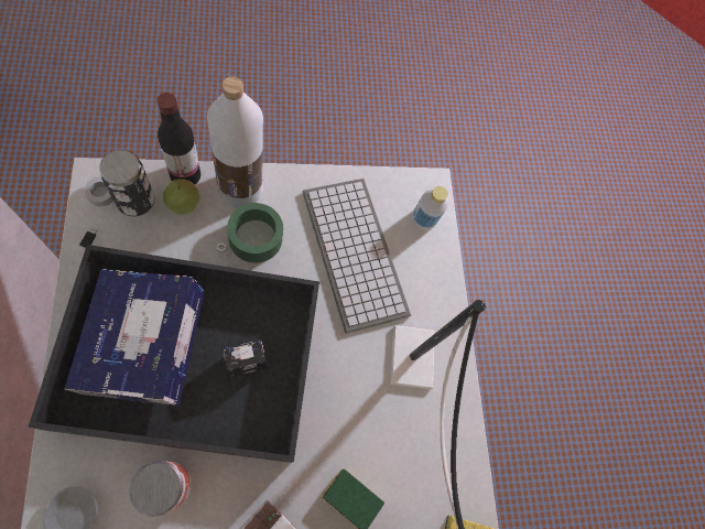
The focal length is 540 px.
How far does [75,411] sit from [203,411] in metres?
0.205

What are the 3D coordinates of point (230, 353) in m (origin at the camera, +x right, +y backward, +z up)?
(-0.201, -0.892, -0.146)

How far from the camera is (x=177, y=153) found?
0.946 meters

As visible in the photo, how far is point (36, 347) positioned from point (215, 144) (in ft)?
2.903

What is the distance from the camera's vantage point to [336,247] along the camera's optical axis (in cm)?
104.5

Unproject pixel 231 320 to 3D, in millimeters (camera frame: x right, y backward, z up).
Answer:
(-218, -977, -101)

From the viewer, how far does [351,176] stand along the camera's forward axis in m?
1.126

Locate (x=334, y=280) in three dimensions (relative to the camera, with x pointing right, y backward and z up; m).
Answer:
(-0.034, -1.023, -0.030)

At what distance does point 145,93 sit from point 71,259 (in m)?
1.241

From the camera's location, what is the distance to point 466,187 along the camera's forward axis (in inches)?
81.85

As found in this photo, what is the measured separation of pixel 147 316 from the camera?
870 millimetres

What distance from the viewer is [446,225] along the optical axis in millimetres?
1119

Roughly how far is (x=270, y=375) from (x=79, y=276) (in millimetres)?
359

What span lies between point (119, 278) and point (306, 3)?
179.3 centimetres

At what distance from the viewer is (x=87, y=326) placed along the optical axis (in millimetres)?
870

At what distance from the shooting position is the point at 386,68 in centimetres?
222.5

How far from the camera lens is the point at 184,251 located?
1011 millimetres

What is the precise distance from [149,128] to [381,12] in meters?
1.108
